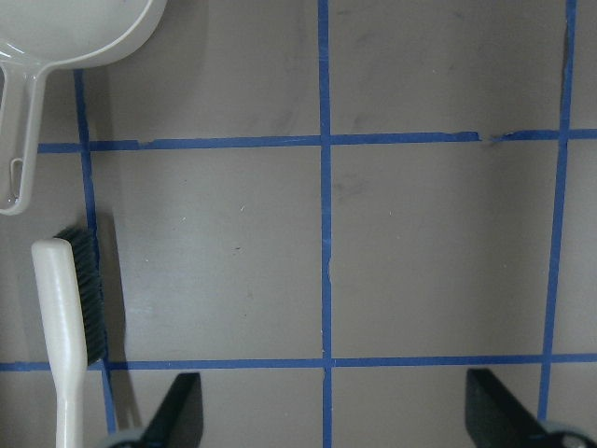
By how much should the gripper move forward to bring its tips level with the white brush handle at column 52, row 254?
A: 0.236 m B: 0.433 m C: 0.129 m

A

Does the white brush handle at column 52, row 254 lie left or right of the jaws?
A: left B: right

A

